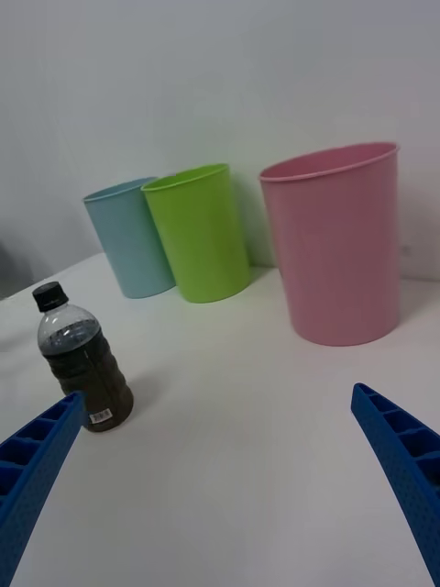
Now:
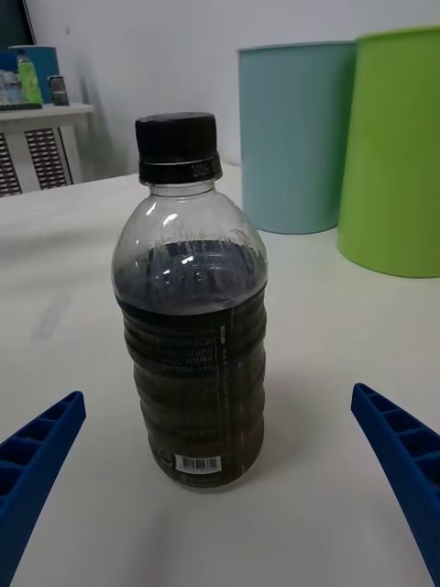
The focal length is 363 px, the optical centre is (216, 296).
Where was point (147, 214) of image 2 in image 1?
[45, 321]
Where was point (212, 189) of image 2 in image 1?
[67, 305]
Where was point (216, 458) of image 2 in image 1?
[107, 409]
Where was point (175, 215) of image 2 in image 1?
[56, 319]
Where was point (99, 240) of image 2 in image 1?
[26, 339]
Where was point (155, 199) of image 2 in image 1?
[47, 315]
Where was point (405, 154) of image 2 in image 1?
[184, 241]
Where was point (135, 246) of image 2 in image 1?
[44, 334]
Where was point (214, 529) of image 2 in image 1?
[115, 440]
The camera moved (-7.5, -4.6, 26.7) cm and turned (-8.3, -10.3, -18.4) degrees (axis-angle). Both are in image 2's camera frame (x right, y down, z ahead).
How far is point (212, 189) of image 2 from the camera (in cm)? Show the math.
Same point in image 1: (67, 305)
Lens distortion: small
Corrected for the turn = (67, 305) rotated by (8.3, 10.3, 18.4) degrees = (149, 218)
Shift in x = 149 − 212 = -63 px
Pixels from centre = 149 − 216 = -67 px
Depth = (focal length × move right − pixels from centre × move ahead) / shift = (363 × (-7.5) − (-67) × 26.7) / (-63) = (-2722.5 − (-1788.9)) / (-63) = -933.6 / (-63) = 14.8 cm
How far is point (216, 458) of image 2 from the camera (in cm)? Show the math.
Same point in image 1: (107, 409)
Lens distortion: small
Corrected for the turn = (107, 409) rotated by (8.3, 10.3, 18.4) degrees = (157, 324)
Shift in y = 324 − 458 = -134 px
Pixels from centre = 324 − 296 = 28 px
Depth = (focal length × move down − pixels from centre × move ahead) / shift = (363 × (-4.6) − 28 × 26.7) / (-134) = (-1669.8 − 747.6) / (-134) = -2417.4 / (-134) = 18.0 cm
